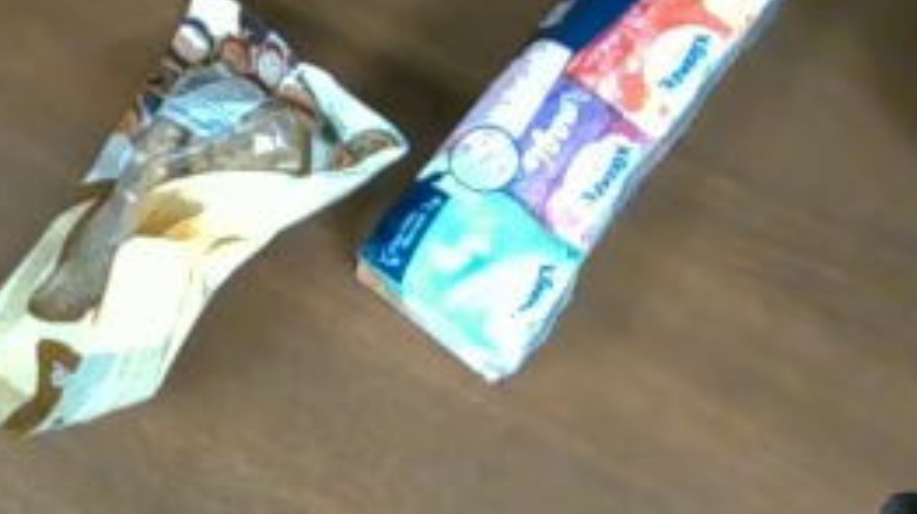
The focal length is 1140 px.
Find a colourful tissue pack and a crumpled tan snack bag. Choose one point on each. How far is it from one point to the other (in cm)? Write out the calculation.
Colourful tissue pack: at (621, 134), depth ≈ 43.1 cm
Crumpled tan snack bag: at (166, 218), depth ≈ 43.6 cm
Gap across the image ≈ 17.6 cm
Depth gap = 43.6 − 43.1 = 0.5 cm
Distance = √(gap across the image² + depth gap²) = √(17.6² + 0.5²) = 17.6 cm
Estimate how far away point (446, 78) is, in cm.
50.0
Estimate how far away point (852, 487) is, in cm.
45.3
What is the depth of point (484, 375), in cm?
46.6
